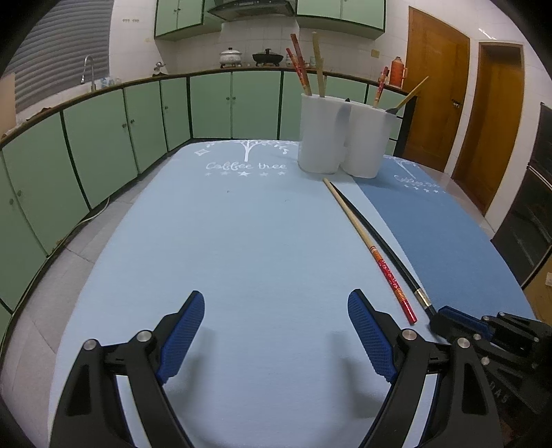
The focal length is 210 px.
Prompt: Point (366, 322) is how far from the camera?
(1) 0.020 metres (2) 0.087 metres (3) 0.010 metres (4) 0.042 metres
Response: 2

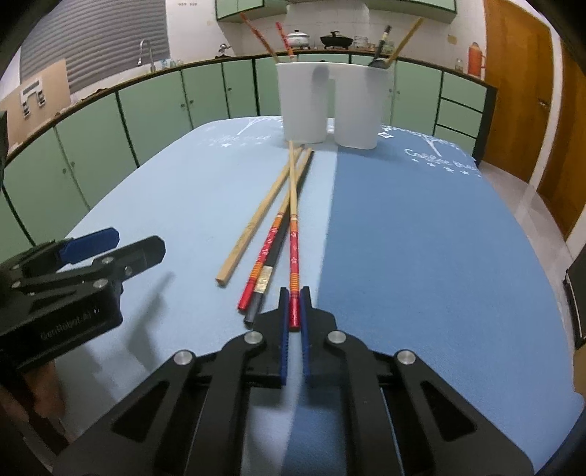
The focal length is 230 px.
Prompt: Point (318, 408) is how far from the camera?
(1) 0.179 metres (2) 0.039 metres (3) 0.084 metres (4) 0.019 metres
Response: 3

